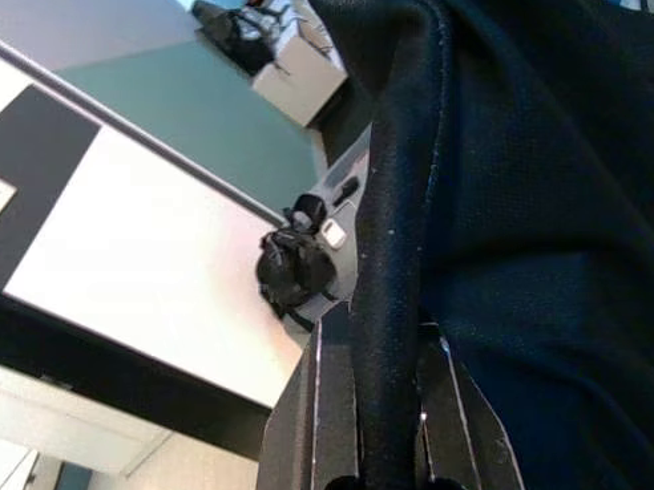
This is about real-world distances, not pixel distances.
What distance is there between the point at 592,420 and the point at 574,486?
1.3 cm

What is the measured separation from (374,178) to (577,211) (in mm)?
46

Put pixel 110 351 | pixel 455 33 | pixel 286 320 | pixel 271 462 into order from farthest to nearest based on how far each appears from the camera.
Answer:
1. pixel 286 320
2. pixel 110 351
3. pixel 455 33
4. pixel 271 462

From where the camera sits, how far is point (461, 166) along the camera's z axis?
0.335 ft

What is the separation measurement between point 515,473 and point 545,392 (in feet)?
0.13

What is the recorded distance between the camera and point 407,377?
0.07 meters

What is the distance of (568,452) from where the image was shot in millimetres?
97

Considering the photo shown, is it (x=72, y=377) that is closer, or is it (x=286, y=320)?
(x=72, y=377)

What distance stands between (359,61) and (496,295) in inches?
2.11

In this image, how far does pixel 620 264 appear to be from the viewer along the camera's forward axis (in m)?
0.11

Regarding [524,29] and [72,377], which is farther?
[72,377]

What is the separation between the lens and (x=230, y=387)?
1104 millimetres

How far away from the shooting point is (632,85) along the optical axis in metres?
0.11

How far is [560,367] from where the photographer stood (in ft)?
0.33

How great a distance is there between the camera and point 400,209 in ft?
0.27

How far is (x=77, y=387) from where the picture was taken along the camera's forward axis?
101.2 cm

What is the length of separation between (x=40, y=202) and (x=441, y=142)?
1.18 m

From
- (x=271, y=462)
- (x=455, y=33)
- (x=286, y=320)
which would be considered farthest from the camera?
(x=286, y=320)

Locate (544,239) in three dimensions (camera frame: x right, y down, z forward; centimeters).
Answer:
(4.3, -0.1, 10.7)

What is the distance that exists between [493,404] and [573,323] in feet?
0.08

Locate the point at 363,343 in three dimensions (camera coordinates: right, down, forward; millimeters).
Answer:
(5, 14, 76)

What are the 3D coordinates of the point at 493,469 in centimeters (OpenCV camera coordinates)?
(2.0, 2.7, 6.6)

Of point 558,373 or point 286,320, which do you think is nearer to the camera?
point 558,373
